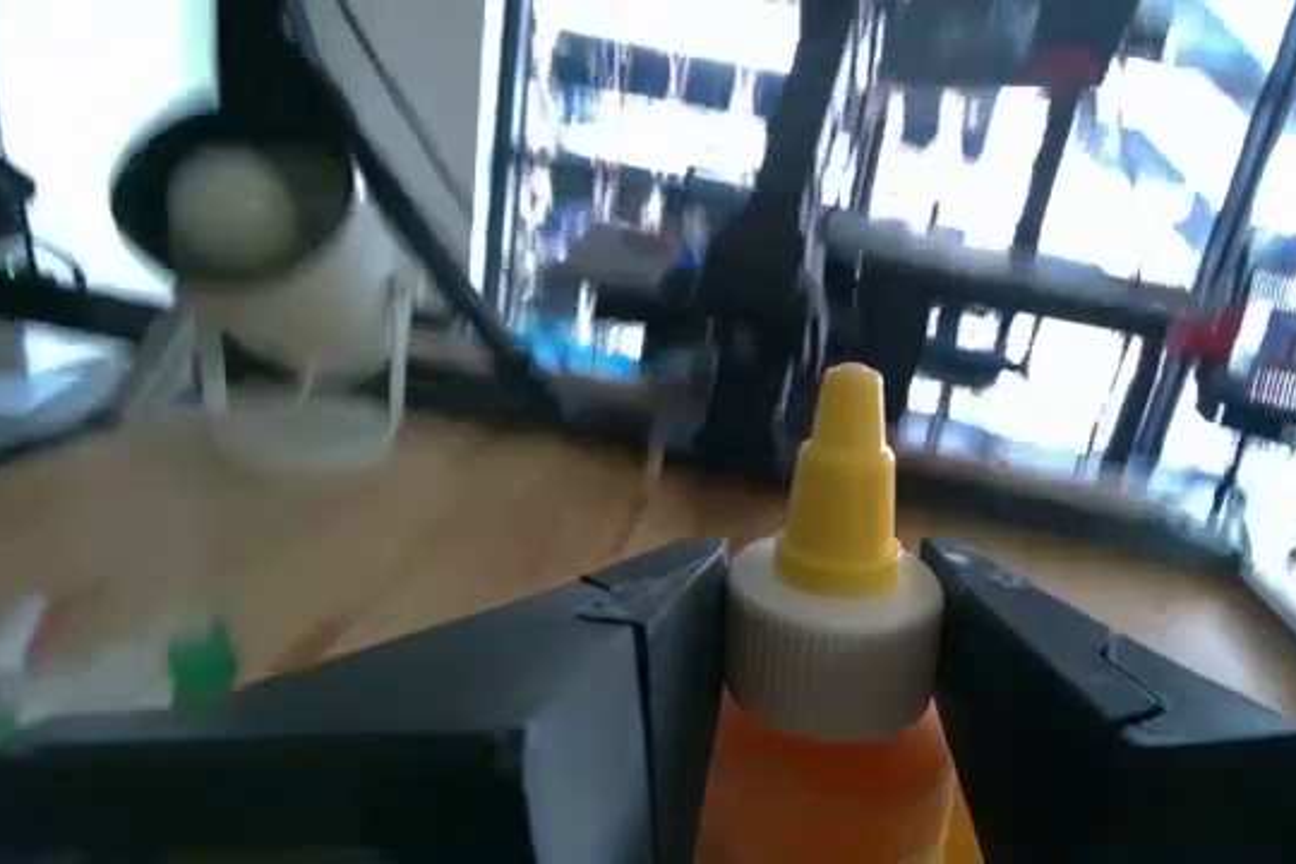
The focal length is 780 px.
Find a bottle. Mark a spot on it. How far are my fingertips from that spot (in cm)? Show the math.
Where the fingertips would meet: pixel (836, 565), depth: about 10.9 cm
Bottle: pixel (831, 783), depth: about 9.0 cm
Ahead = object depth - fingertip depth = 9.0 - 10.9 = -1.9 cm
Right of the fingertips: about -0.2 cm
Down from the fingertips: about 2.2 cm
Total distance = sqrt(ahead^2 + right^2 + down^2) = sqrt((-1.9)^2 + (-0.2)^2 + 2.2^2) = 2.9 cm
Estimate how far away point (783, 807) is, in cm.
9.1
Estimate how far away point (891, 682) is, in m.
0.087
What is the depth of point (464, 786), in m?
0.036
